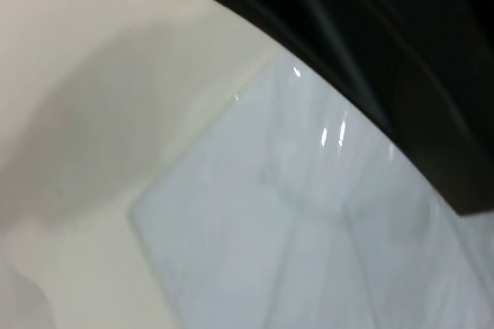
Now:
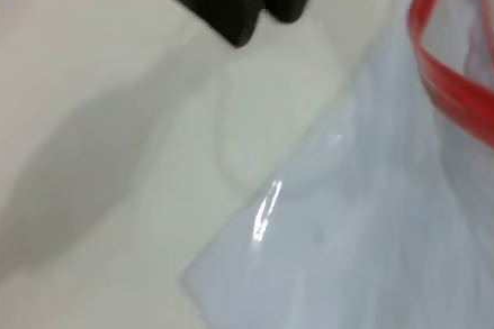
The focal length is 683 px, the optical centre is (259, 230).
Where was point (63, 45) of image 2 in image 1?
out of view
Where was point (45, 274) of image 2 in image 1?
[59, 195]
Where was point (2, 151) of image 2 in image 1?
[10, 52]
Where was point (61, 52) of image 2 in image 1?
out of view
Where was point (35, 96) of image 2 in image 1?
out of view
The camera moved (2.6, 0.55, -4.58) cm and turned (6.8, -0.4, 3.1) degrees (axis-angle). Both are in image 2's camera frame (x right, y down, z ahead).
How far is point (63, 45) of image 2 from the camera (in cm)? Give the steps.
Same point in image 1: out of view, so can't triangulate
Depth ~ 57.4 cm
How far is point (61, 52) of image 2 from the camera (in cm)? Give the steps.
Same point in image 1: out of view, so can't triangulate
Depth ~ 57.3 cm
